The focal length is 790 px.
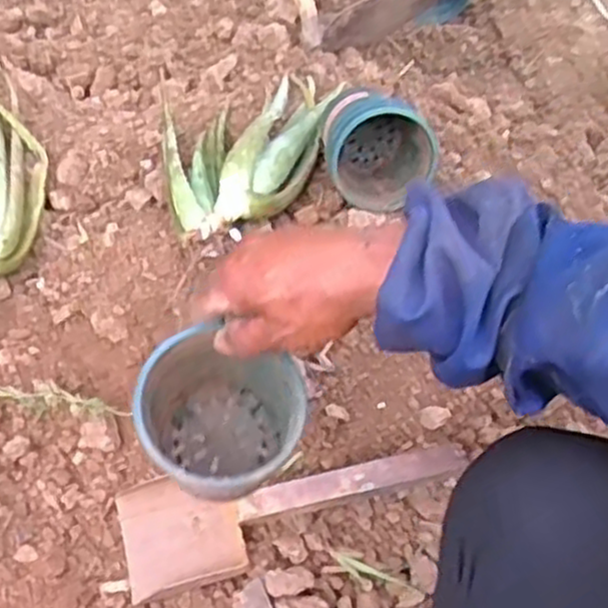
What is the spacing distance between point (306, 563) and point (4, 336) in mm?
365

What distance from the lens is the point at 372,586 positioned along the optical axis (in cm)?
66.0

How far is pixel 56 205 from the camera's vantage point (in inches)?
32.14

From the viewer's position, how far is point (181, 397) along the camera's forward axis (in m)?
0.54

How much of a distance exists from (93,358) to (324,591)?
299mm

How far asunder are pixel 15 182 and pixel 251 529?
0.43 meters

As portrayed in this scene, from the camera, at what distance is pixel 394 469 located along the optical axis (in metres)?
0.63

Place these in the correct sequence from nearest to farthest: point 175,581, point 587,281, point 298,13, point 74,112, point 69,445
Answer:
point 587,281 → point 175,581 → point 69,445 → point 74,112 → point 298,13

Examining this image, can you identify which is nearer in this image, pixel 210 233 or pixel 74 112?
pixel 210 233

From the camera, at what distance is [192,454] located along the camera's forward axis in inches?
20.93

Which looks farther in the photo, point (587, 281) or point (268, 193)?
point (268, 193)

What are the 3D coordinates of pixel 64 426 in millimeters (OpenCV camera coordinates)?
(-229, 117, 750)

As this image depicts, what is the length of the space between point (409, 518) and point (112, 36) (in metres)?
0.77

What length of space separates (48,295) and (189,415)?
28.1cm

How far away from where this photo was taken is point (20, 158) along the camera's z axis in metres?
0.83

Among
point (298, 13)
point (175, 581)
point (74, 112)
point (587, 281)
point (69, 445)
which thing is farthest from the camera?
point (298, 13)

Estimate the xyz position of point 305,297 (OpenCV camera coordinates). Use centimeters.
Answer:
(0.0, -0.3, 43.2)

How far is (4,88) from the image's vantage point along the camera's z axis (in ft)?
3.01

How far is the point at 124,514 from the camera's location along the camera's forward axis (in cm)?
66.6

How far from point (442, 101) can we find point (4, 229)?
20.72 inches

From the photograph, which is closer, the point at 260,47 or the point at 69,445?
the point at 69,445

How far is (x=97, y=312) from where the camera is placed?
2.358 feet

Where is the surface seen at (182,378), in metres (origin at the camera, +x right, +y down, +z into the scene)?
(-0.083, 0.051, 0.537)
